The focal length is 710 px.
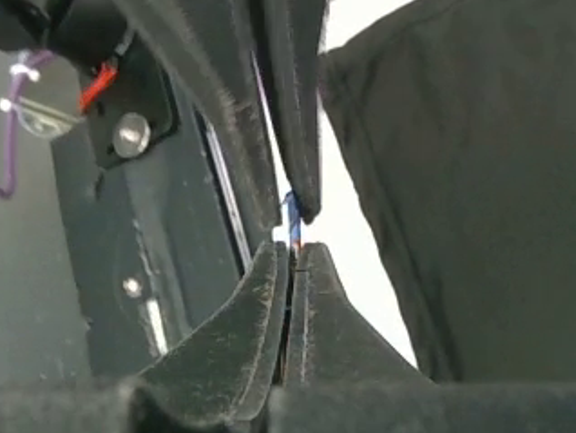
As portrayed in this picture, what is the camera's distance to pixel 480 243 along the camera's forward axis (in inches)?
13.85

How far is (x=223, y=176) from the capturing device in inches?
17.58

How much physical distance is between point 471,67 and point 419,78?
29 millimetres

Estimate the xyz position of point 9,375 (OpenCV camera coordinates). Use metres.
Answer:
(-0.193, 0.110, 0.512)

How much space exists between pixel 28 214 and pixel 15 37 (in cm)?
14.9

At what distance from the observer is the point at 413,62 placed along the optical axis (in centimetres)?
38.5

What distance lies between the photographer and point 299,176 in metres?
0.155

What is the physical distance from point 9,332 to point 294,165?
1.401 ft

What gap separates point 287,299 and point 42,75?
496 mm

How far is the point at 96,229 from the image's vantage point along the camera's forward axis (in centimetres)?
49.2

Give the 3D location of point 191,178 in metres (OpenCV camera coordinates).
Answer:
(-0.061, -0.025, 0.457)

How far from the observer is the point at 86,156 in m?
0.510

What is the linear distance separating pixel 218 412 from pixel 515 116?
12.45 inches

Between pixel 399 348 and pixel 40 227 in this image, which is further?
pixel 40 227

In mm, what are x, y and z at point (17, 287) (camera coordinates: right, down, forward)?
(-194, 50, 524)

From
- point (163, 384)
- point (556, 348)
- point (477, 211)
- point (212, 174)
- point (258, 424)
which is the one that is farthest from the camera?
point (212, 174)

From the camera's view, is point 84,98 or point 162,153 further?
point 84,98

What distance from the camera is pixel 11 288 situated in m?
0.527

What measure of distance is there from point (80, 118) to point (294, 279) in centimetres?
43.6

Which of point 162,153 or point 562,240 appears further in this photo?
point 162,153

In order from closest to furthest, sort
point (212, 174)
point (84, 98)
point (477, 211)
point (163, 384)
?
point (163, 384), point (477, 211), point (212, 174), point (84, 98)

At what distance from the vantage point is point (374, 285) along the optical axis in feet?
1.245

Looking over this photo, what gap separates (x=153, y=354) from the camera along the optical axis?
1.471 feet
